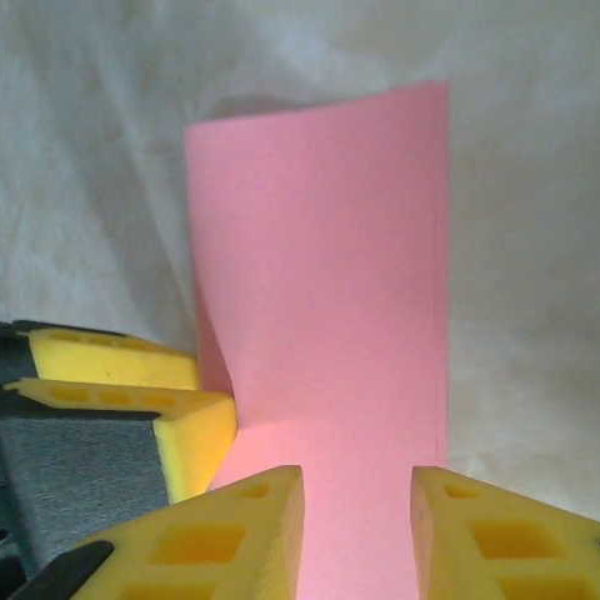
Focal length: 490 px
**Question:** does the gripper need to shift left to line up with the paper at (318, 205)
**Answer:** Yes.

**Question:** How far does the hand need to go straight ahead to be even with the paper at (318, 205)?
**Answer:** 77 mm.

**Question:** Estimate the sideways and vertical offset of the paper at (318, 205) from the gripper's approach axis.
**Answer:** Left: 11 mm; up: 35 mm.

